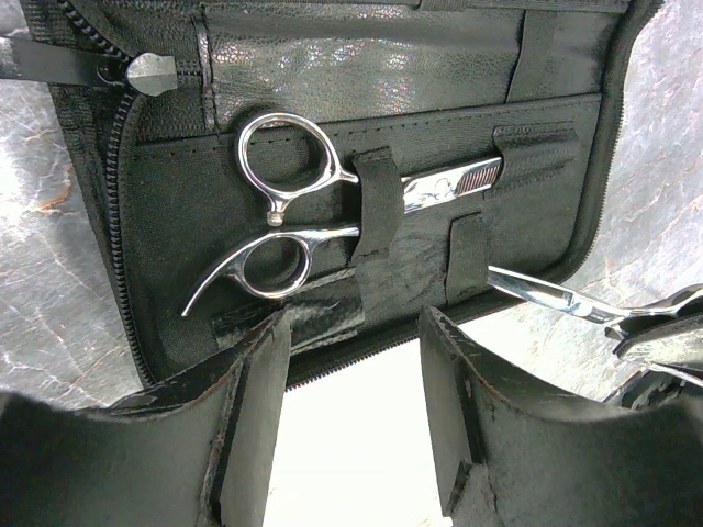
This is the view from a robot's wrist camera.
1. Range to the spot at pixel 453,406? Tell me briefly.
The spot at pixel 453,406 has a depth from the camera of 9.6 cm.
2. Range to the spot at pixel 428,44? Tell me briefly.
The spot at pixel 428,44 has a depth from the camera of 14.6 cm.
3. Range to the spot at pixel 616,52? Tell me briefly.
The spot at pixel 616,52 has a depth from the camera of 19.2 cm.
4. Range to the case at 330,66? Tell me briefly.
The case at 330,66 has a depth from the camera of 13.2 cm.
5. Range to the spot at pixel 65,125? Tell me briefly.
The spot at pixel 65,125 has a depth from the camera of 10.3 cm.
